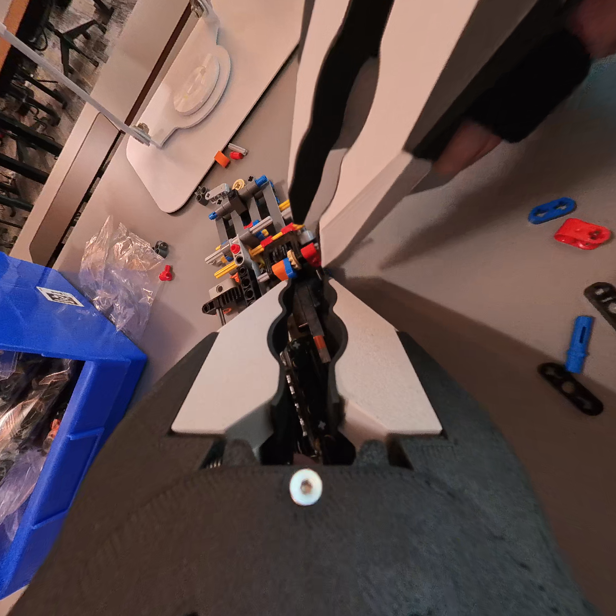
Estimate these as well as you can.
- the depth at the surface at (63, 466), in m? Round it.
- 0.20 m
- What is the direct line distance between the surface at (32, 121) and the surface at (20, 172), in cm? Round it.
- 264 cm
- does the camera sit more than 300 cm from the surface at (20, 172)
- no
